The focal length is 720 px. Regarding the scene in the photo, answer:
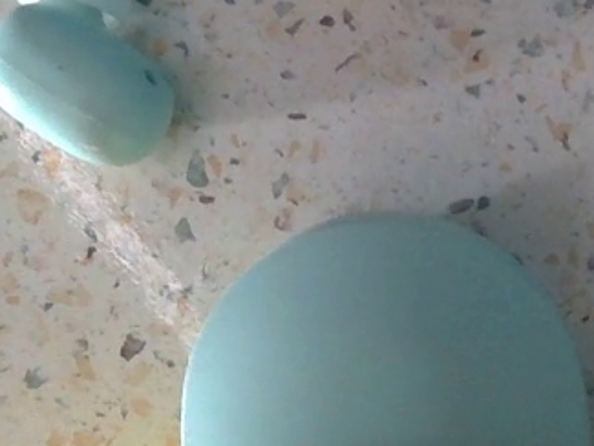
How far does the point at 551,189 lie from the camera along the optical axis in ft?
0.274

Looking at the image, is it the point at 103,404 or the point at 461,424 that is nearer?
the point at 461,424

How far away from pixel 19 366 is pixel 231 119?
0.144 ft

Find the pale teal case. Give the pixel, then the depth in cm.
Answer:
(384, 392), 7.7 cm

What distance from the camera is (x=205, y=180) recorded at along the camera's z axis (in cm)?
9.3

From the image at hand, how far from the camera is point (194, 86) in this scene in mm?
93

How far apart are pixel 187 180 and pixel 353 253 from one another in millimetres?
25

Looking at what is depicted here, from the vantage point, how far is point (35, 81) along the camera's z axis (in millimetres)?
83

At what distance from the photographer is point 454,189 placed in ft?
0.283

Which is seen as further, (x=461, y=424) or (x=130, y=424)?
(x=130, y=424)

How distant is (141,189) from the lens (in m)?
0.095

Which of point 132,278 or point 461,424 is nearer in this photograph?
point 461,424

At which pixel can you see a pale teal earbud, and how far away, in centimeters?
[79, 81], 8.4 centimeters

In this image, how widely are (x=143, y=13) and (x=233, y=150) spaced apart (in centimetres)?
2.0

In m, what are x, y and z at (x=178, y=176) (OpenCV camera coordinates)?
(-0.015, -0.006, 0.094)

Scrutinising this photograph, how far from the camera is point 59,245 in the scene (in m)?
0.099

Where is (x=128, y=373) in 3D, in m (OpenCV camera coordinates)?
(-0.022, 0.020, 0.098)

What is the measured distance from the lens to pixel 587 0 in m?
0.081
